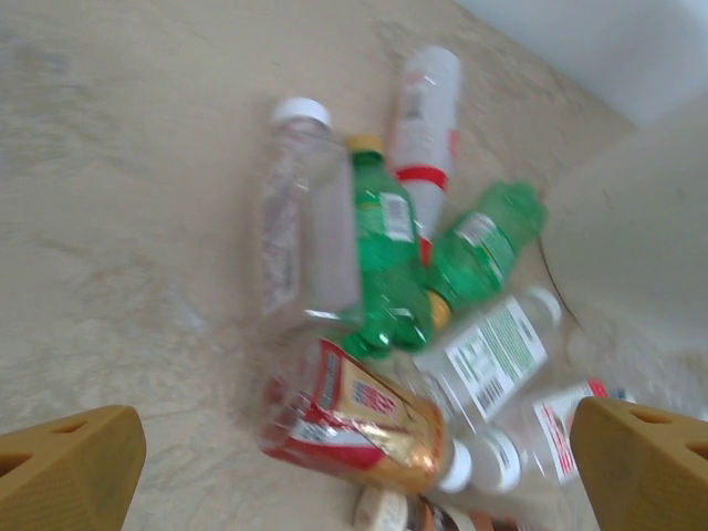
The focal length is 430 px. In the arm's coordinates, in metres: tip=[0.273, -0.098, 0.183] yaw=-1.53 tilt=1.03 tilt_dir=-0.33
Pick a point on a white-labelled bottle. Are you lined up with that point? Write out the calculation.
White-labelled bottle: at (424, 137)
Where the gripper would land if lowered vertically: (185, 453)
Gap right in the picture: about 0.136 m
Gap up in the picture: about 0.236 m
Picture right, in the arm's axes = (cos(yaw), sin(yaw)) = (cos(-1.53), sin(-1.53)) = (0.041, -0.999)
Picture up, in the arm's axes = (-sin(yaw), cos(yaw)) = (0.999, 0.041)
Move = gap right * picture right + gap up * picture up = 0.136 * (0.041, -0.999) + 0.236 * (0.999, 0.041) = (0.241, -0.126) m
Goal = tip + move = (0.273, -0.098) + (0.241, -0.126) = (0.514, -0.224) m
Length of the move = sqrt(0.241^2 + (-0.126)^2) = 0.272 m
Lined up (within 0.02 m)? 0.272 >= 0.02, so no
